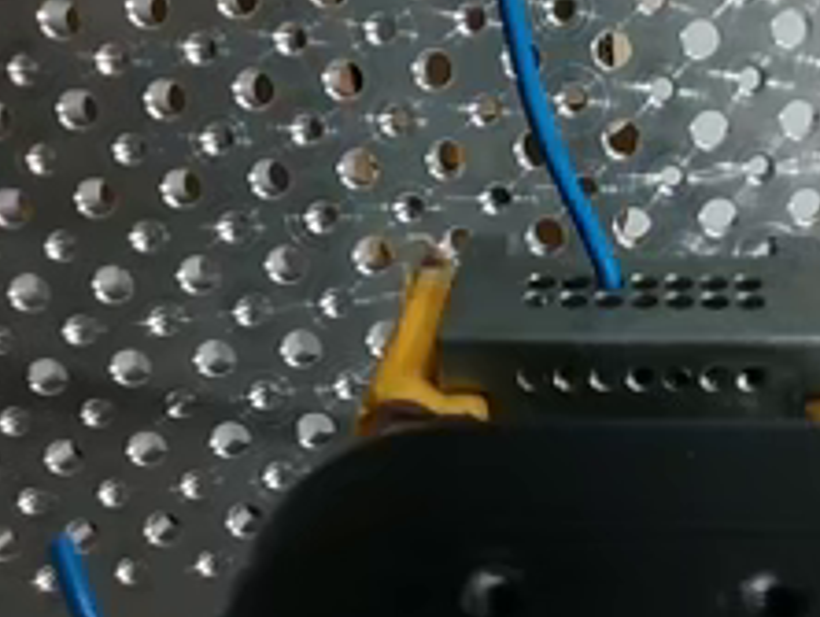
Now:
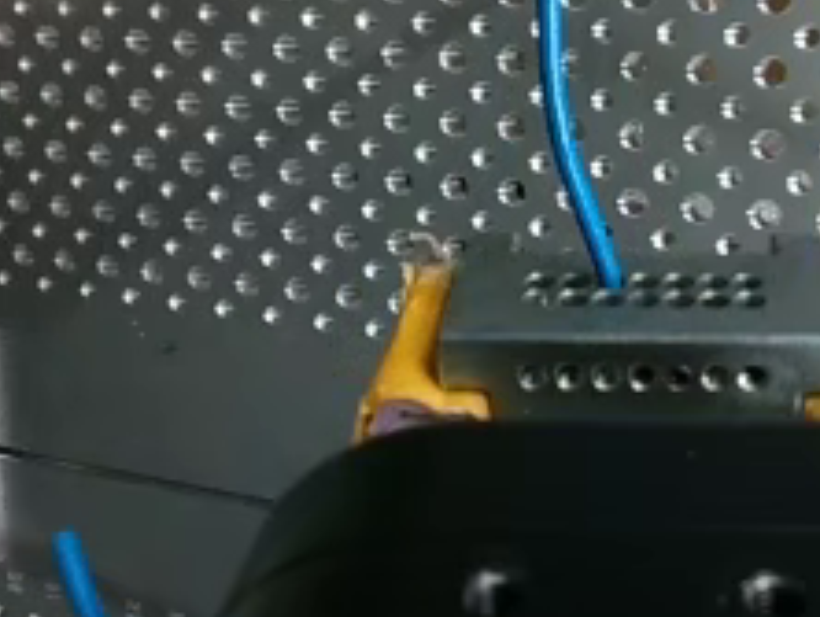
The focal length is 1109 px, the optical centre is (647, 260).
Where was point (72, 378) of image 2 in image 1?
out of view
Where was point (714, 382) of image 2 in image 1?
moved
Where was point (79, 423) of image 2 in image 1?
out of view
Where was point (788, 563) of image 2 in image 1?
on the gripper
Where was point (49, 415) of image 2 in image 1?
out of view
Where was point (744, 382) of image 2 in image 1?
moved
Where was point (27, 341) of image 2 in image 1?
out of view
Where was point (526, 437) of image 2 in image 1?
on the gripper
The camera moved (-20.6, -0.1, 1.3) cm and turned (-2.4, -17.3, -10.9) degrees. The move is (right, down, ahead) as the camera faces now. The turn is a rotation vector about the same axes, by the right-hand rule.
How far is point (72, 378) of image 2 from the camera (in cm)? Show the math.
In image 1: out of view, so can't triangulate
Estimated depth ≈ 43.6 cm
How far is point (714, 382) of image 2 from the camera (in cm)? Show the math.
In image 1: it moved, so can't triangulate
Estimated depth ≈ 11.6 cm
